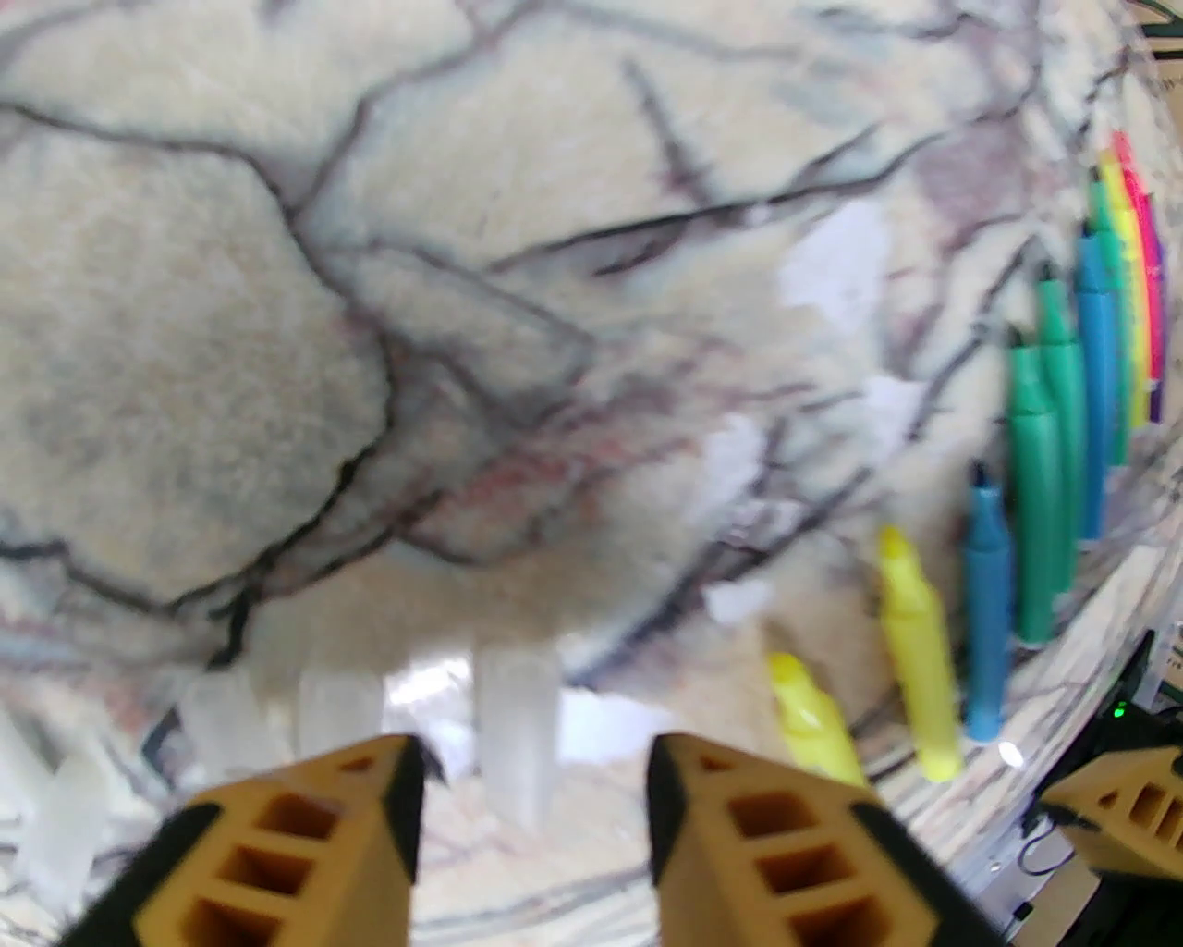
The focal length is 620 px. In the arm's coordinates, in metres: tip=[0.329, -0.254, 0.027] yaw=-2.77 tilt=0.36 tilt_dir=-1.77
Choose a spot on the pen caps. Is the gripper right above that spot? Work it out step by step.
Pen caps: at (513, 721)
Spot straight below the gripper: (483, 680)
Error right in the picture ≈ 0.005 m
Error up in the picture ≈ -0.012 m
Picture right, in the arm's axes = (cos(yaw), sin(yaw)) = (cos(-2.77), sin(-2.77)) = (-0.932, -0.363)
Picture up, in the arm's axes = (-sin(yaw), cos(yaw)) = (0.363, -0.932)
Move = error right * picture right + error up * picture up = 0.005 * (-0.932, -0.363) + (-0.012) * (0.363, -0.932) = (-0.009, 0.009) m
Target = tip + move = (0.329, -0.254) + (-0.009, 0.009) = (0.320, -0.245) m
Distance to move = sqrt((-0.009)^2 + 0.009^2) = 0.013 m
Lined up (within 0.02 m)? 0.013 < 0.02, so yes
